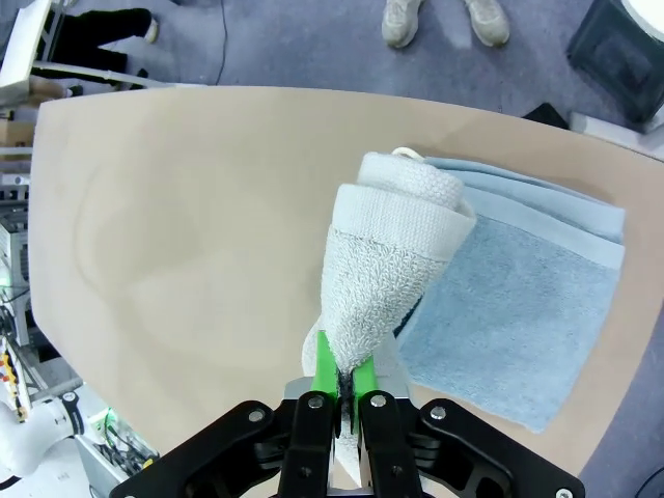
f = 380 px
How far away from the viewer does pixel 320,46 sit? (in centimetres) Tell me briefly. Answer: Pixel 320,46 lies at roughly 128.7 centimetres from the camera.
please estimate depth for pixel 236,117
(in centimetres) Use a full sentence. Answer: From the viewpoint of this photo, pixel 236,117 is 39.4 centimetres away.
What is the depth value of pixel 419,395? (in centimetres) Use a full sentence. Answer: As far as I can tell, pixel 419,395 is 32.8 centimetres from the camera.
